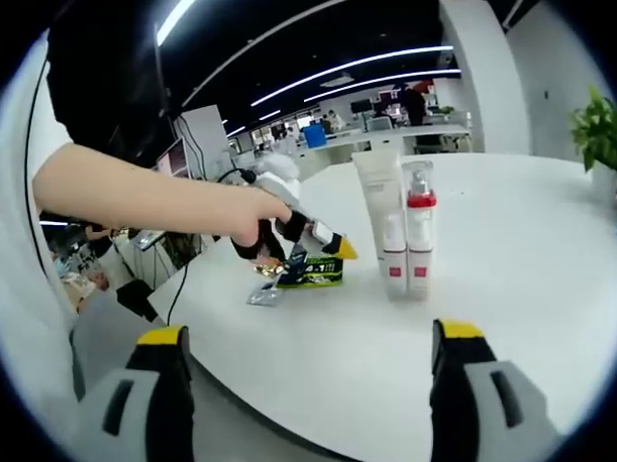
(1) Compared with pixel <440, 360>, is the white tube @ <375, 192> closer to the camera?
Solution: No
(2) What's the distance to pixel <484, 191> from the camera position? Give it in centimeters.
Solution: 43.1cm
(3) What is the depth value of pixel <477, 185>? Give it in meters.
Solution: 0.472m
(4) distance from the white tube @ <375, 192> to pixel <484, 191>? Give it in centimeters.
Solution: 44.6cm
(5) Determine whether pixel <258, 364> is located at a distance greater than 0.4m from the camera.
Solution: No
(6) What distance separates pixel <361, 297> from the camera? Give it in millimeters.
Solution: 287mm
